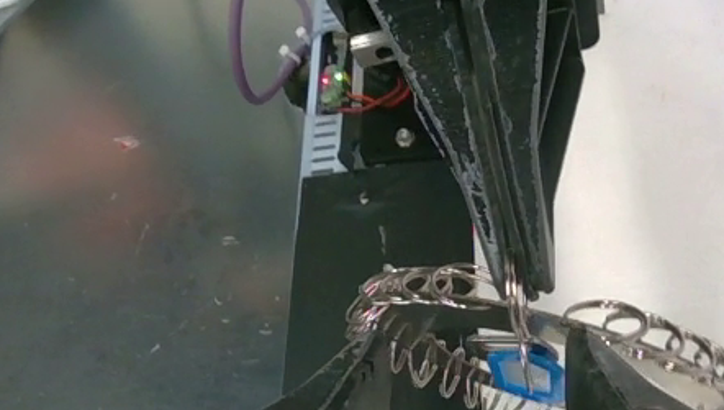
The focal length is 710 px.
What's the distance to the surface at (x=662, y=302) from the camera position in cm? Tell me briefly. -> Roughly 42 cm from the viewpoint.
What's the distance to the surface at (x=262, y=214) from the camera position in cm? Tell me briefly. -> Roughly 54 cm from the viewpoint.
What's the distance to the surface at (x=100, y=333) from the camera position in cm? Tell me briefly. -> Roughly 52 cm from the viewpoint.
What's the distance to the surface at (x=326, y=204) from the camera position in cm? Tell me briefly. -> Roughly 52 cm from the viewpoint.
What's the distance to the surface at (x=177, y=246) from the camera position in cm? Tell me briefly. -> Roughly 54 cm from the viewpoint.
What's the distance to the surface at (x=67, y=263) from the camera position in cm? Tell me briefly. -> Roughly 56 cm from the viewpoint.
How far off is the surface at (x=138, y=195) from whoever took this picture in cm? Answer in a sentence. -> The camera is 58 cm from the surface at (x=138, y=195).
